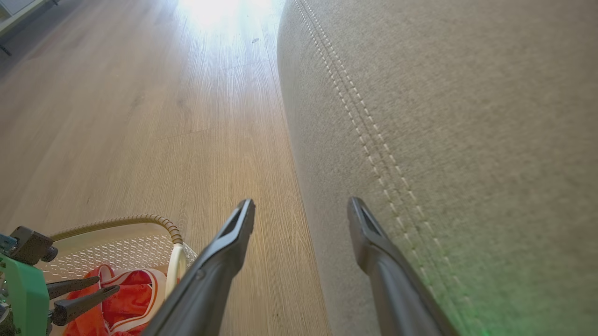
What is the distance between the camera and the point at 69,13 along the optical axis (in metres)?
1.593

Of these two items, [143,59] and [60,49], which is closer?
[143,59]

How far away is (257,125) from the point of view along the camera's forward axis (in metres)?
0.621

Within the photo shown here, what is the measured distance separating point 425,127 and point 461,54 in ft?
0.140

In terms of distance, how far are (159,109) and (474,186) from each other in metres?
0.833

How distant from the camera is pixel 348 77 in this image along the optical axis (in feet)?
0.435

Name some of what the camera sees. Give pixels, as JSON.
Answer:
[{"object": "basket", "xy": [117, 221]}]

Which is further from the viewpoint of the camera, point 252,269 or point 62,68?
point 62,68

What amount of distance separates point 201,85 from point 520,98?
837mm

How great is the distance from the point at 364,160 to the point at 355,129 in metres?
0.018

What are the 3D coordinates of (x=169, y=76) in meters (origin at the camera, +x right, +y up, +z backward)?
(-0.465, 0.330, -0.833)

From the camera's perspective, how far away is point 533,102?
0.262 ft

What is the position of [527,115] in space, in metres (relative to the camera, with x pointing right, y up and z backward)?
(0.081, 0.018, -0.078)

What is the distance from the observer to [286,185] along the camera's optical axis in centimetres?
49.8

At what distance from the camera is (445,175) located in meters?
0.082

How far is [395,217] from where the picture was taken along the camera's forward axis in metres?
0.090

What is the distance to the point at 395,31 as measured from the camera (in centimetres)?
12.9
